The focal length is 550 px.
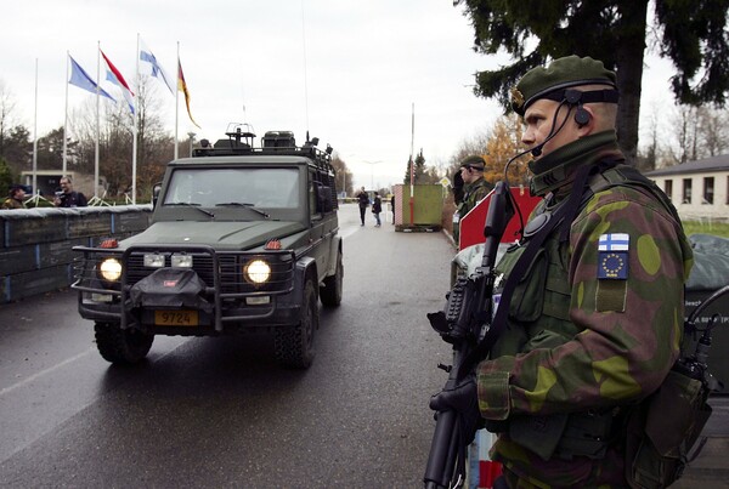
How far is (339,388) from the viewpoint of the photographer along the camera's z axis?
4930mm

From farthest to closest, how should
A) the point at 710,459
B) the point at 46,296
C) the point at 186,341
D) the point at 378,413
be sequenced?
1. the point at 46,296
2. the point at 186,341
3. the point at 378,413
4. the point at 710,459

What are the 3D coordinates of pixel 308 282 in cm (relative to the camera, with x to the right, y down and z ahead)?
(-56, 37, 544)

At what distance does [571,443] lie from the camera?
1.52 meters

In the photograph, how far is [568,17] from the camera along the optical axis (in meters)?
9.55

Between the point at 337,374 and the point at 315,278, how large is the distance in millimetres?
1063

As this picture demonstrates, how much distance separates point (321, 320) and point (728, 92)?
858 cm

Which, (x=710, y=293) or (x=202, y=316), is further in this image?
(x=202, y=316)

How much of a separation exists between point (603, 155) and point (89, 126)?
6453 centimetres

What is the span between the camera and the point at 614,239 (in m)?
1.38

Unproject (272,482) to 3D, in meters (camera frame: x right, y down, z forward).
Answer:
(-0.55, 1.44, 3.34)

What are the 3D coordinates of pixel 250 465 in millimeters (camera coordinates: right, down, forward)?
(-726, 1413, 3535)

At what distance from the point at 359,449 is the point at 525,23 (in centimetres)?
798

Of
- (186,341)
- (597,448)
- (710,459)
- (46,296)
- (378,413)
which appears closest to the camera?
(597,448)

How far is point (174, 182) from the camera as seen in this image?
20.7ft

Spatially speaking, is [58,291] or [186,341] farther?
[58,291]

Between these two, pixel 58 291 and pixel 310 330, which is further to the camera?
pixel 58 291

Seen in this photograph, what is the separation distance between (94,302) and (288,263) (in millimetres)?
1720

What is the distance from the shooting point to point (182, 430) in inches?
160

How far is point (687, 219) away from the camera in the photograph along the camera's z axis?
33000 millimetres

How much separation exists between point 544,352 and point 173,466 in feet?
9.50

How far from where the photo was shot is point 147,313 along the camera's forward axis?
4.62m

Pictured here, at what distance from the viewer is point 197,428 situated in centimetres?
409
